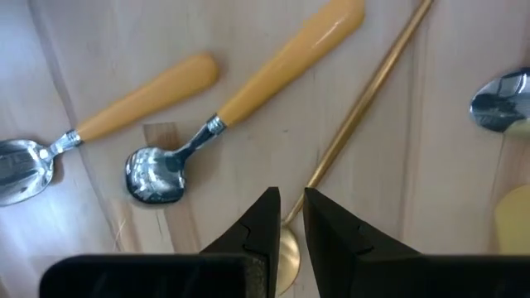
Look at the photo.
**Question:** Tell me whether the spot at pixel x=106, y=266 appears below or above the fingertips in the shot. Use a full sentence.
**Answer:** In the shot, the spot at pixel x=106, y=266 is below the fingertips.

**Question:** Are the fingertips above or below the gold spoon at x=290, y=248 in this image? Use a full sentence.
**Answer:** The fingertips appear above the gold spoon at x=290, y=248 in the image.

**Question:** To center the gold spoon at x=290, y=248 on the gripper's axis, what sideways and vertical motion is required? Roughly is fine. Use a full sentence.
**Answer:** To center the gold spoon at x=290, y=248 on the tool axis, the gripper moves 1 centimeter to the right and 7 centimeters down.

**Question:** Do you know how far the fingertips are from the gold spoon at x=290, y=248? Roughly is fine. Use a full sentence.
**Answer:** Measured from the fingertips, the gold spoon at x=290, y=248 is 9 centimeters away.

